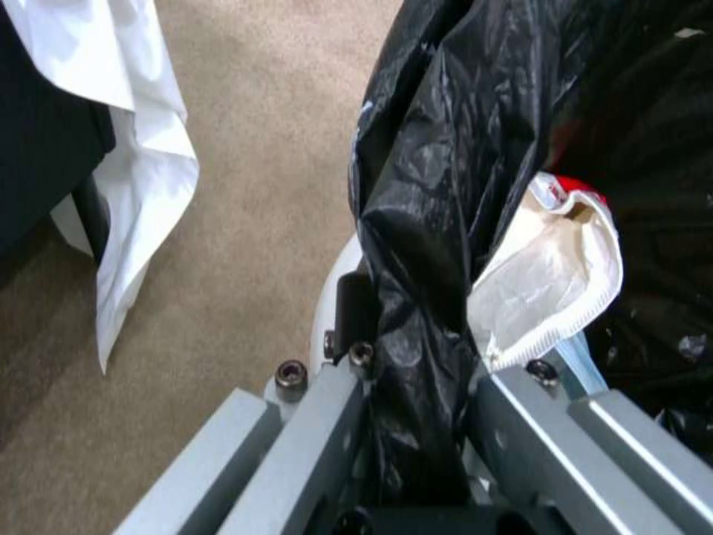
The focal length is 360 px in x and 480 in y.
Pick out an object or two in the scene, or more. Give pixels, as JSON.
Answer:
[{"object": "folded black bag", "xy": [423, 222]}]

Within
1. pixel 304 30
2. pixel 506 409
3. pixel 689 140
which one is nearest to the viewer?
pixel 506 409

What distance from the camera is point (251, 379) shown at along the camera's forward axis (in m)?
0.501

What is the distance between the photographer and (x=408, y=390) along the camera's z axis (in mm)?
87

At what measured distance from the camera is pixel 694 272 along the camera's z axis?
18.6cm

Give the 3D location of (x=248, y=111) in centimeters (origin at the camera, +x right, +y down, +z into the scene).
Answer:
(-21.2, -23.2, 73.3)

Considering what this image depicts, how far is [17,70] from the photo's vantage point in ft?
0.858

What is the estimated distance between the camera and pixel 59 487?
0.390 m

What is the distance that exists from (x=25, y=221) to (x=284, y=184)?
40.0 cm

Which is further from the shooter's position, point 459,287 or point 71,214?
point 71,214

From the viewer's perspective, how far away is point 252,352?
0.518 meters

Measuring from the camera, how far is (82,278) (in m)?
0.496

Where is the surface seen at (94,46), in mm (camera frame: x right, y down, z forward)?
(-192, -121, 269)

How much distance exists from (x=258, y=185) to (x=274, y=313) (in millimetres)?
199

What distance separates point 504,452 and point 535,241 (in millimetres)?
111

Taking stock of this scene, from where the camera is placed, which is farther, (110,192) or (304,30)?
(304,30)

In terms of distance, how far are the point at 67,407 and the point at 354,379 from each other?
486mm

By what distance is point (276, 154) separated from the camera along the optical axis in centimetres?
70.2
